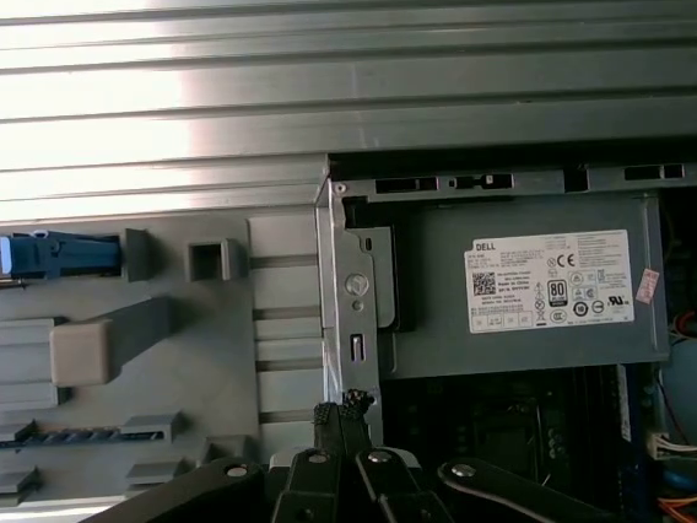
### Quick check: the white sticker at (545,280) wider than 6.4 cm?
No

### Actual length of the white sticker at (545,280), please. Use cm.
Around 7.7 cm

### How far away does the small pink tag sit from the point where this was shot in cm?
Around 22.2 cm

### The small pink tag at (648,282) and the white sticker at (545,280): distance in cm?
Around 4.9 cm

